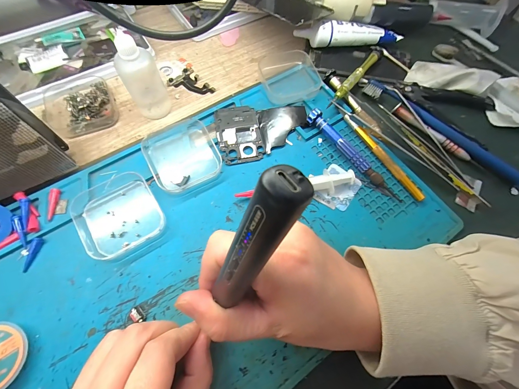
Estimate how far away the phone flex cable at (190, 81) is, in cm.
27.8
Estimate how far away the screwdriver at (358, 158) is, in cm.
24.0
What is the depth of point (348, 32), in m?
0.288
